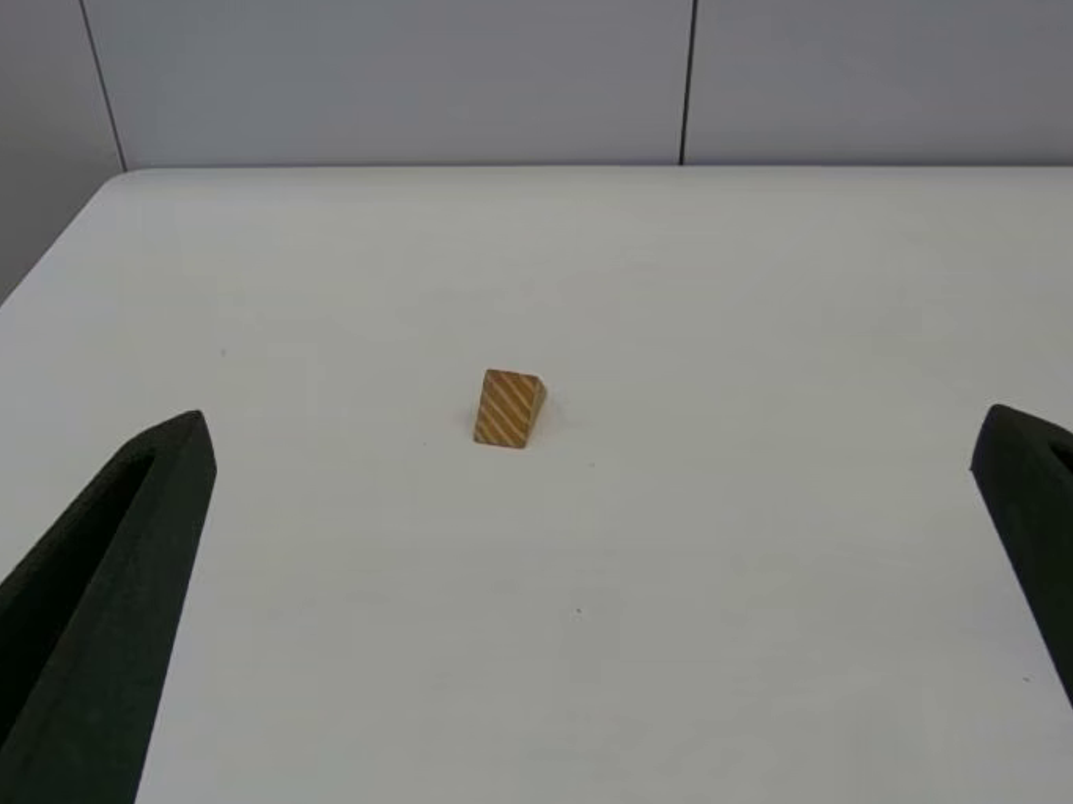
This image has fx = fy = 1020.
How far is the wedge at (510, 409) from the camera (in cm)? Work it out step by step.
True size ≈ 3.6 cm
Endpoints: (503, 447), (518, 371)
Apparent size = √((518 - 503)² + (447 - 371)²) = 77 px
Distance = focal length · true size / apparent size = 1020 · 3.6 / 77 = 47.7 cm
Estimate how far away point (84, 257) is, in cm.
61.2
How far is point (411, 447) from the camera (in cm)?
46.4
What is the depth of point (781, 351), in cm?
52.8
